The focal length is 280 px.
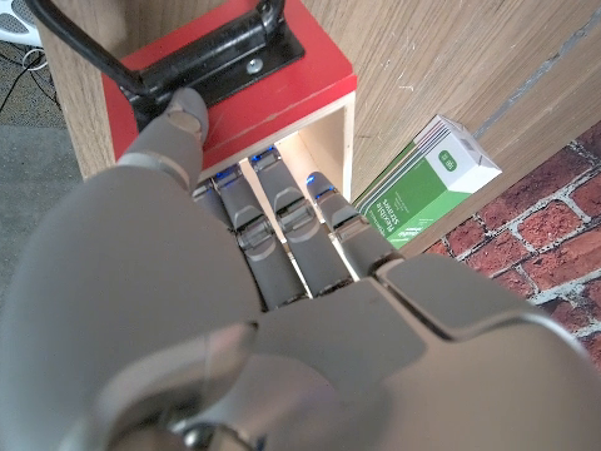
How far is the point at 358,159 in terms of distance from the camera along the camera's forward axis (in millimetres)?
359

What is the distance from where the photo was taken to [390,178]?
39.5 cm

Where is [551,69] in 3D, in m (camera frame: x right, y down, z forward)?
(0.286, -0.164, 0.357)

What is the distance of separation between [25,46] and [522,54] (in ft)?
3.867

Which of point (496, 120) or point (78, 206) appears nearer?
point (78, 206)

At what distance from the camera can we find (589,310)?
547mm

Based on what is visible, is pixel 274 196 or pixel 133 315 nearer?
pixel 133 315

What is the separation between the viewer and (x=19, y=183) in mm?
839

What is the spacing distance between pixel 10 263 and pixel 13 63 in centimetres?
56.1

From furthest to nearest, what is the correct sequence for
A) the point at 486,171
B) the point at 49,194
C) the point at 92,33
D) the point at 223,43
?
the point at 49,194
the point at 486,171
the point at 92,33
the point at 223,43

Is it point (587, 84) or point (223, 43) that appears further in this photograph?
point (587, 84)

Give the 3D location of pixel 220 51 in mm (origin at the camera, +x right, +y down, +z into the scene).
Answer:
(-37, -73, 126)

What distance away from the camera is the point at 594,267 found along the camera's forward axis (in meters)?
0.537

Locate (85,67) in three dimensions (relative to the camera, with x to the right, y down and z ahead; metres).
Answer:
(-0.140, -0.095, 0.170)

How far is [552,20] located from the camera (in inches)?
11.68

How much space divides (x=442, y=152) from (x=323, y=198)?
254 mm

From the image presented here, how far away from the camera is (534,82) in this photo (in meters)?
0.364

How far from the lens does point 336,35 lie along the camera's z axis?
222 millimetres

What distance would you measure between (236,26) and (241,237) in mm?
87

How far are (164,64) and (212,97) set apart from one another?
0.024m

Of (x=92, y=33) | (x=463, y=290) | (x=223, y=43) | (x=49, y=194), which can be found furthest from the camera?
(x=49, y=194)

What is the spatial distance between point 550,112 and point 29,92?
1347 millimetres

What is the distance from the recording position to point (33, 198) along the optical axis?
0.840m
